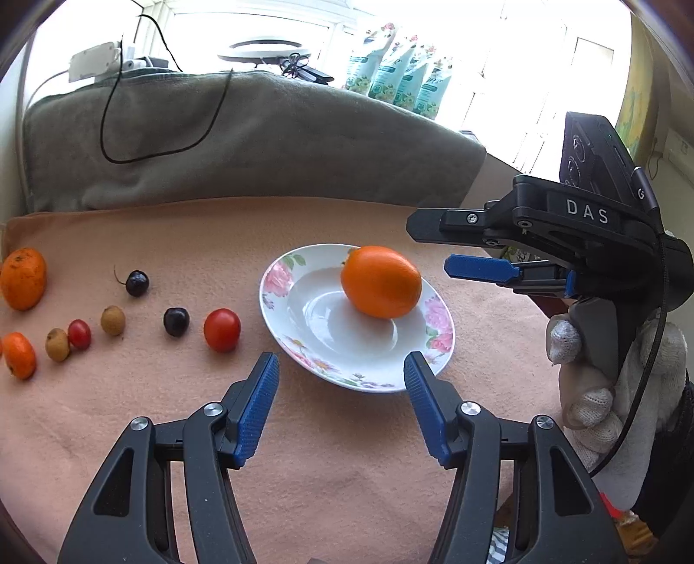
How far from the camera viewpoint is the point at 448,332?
0.232m

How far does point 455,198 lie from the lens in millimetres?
513

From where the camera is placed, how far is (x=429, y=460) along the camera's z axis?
16.2 centimetres

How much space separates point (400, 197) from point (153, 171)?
16.09 inches

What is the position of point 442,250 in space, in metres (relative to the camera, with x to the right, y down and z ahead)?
(0.165, -0.064, 0.418)

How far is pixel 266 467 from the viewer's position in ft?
0.445

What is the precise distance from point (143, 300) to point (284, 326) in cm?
14.4

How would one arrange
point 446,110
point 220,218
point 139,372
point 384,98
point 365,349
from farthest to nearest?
point 446,110, point 384,98, point 220,218, point 365,349, point 139,372

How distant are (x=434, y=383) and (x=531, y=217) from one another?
0.073m

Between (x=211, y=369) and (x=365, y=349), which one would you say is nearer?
(x=211, y=369)

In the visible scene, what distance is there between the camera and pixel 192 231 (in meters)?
0.286

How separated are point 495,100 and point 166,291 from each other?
181.5 centimetres

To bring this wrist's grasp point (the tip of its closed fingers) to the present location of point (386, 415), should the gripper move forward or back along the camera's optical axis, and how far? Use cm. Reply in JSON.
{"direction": "forward", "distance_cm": 5.5}

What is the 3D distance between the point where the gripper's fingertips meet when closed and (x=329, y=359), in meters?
0.070

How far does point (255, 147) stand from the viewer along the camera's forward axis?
0.292 meters

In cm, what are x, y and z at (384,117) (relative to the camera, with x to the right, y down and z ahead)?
(6.3, -25.7, 33.9)

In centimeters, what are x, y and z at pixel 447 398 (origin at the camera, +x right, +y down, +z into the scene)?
(3.6, 3.8, 8.2)

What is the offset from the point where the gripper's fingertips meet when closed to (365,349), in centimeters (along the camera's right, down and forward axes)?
(2.0, 1.8, 9.6)

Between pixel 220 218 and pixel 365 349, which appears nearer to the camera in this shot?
pixel 365 349

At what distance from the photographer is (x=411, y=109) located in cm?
50.8

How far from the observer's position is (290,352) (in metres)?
0.170

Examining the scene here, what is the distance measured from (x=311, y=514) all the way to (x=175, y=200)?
14.70 inches

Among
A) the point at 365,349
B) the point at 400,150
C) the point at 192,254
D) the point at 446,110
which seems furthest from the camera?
the point at 446,110

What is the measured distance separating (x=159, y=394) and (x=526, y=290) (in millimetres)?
280

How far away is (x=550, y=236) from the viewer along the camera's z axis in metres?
0.084

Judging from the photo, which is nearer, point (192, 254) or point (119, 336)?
point (119, 336)

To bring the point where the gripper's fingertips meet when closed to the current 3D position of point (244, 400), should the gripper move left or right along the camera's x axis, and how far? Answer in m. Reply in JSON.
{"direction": "left", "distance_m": 0.032}
